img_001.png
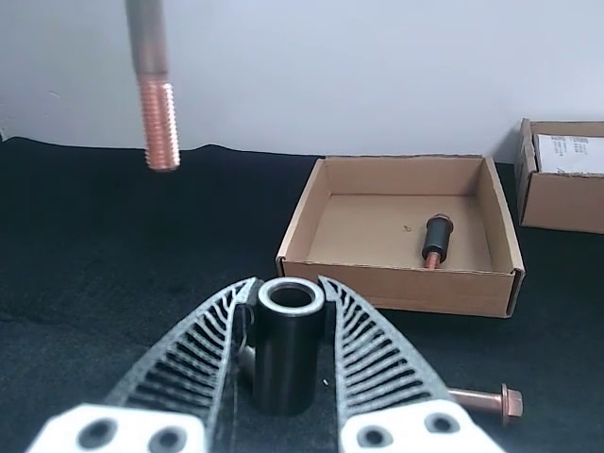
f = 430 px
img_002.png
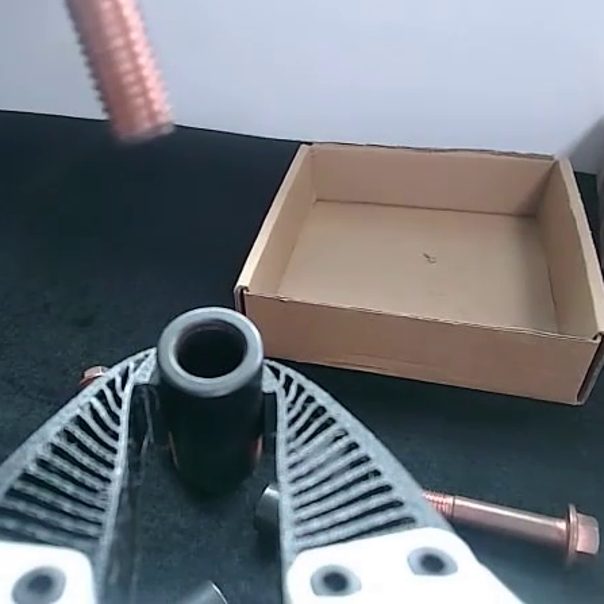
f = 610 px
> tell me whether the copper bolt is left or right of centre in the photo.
right
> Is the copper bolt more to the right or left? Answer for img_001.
right
